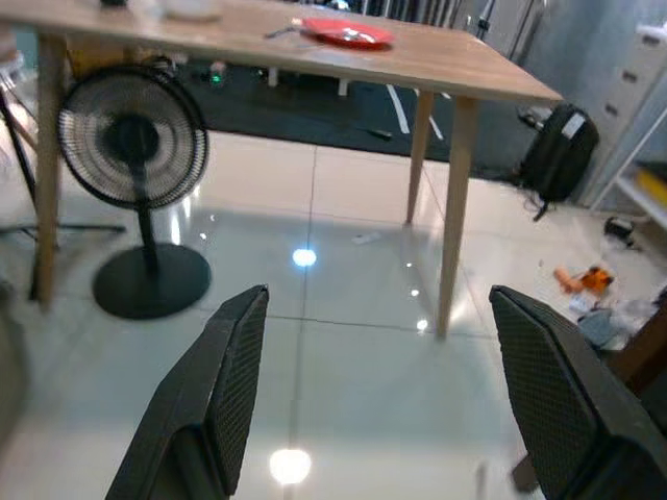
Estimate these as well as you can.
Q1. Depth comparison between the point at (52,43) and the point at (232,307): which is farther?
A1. It's the point at (52,43).

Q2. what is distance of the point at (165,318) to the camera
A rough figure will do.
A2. I'd say 1.04m.

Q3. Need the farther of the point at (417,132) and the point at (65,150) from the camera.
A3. The point at (417,132).

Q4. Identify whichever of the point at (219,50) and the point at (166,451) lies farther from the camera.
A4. It would be the point at (219,50).

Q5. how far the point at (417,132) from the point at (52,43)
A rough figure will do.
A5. I'd say 0.92m.

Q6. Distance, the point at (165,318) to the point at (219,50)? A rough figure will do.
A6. Approximately 0.64m.

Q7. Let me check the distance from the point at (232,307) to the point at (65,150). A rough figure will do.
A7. I'd say 0.91m.

